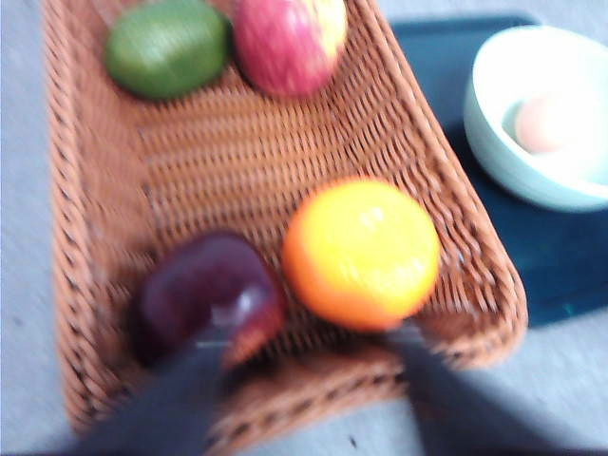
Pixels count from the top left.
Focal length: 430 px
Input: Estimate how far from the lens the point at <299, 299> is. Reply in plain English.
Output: Looks like 209 mm.
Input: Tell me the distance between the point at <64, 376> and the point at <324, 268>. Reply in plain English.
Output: Approximately 107 mm.
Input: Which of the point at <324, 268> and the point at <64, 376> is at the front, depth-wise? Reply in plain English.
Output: The point at <64, 376> is in front.
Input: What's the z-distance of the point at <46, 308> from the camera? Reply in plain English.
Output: 226 mm, roughly.
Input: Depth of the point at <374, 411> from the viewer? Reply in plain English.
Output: Its depth is about 227 mm.
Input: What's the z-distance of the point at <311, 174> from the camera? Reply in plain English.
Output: The depth is 278 mm.
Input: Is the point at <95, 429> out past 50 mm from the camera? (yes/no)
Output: Yes.
